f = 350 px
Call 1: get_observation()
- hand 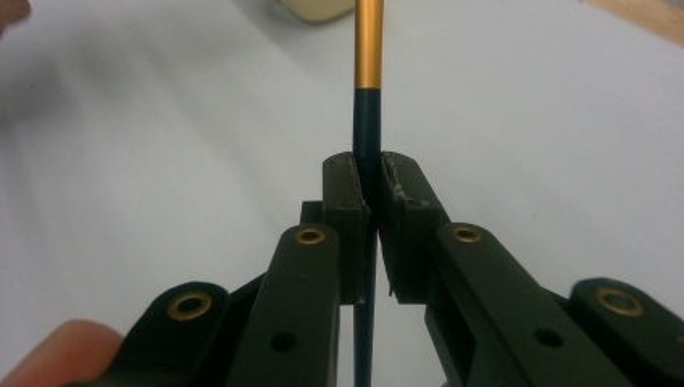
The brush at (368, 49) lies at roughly 84 mm from the camera.
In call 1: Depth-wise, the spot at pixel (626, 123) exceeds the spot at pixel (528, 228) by 41 mm.
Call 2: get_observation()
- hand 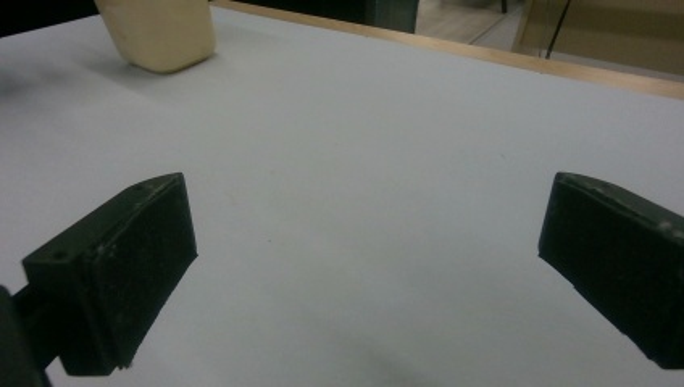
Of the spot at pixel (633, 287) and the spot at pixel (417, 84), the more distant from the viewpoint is the spot at pixel (417, 84).
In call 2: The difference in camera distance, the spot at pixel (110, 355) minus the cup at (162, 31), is -267 mm.
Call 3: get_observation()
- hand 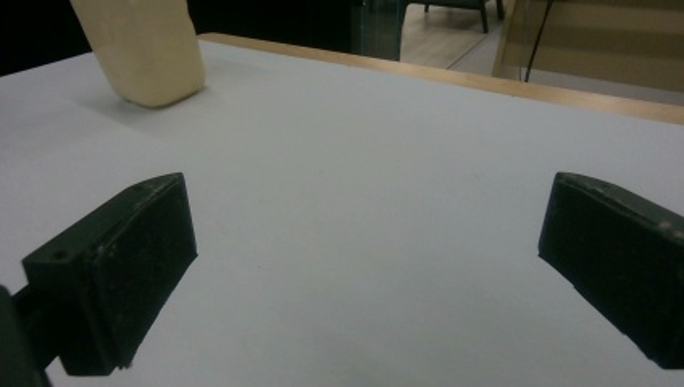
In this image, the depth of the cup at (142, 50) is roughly 333 mm.
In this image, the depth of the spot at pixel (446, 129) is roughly 315 mm.
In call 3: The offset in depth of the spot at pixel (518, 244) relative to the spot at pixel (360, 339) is 41 mm.
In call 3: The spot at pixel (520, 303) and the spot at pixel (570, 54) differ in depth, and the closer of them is the spot at pixel (520, 303).
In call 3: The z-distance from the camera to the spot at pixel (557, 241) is 82 mm.
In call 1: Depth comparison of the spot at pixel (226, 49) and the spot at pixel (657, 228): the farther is the spot at pixel (226, 49).
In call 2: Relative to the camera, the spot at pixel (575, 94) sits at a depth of 307 mm.
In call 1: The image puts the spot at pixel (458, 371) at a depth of 63 mm.
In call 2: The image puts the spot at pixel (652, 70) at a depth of 1212 mm.
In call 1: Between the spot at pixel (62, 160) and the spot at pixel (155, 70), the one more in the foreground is the spot at pixel (62, 160).
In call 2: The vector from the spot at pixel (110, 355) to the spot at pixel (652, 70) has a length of 1671 mm.
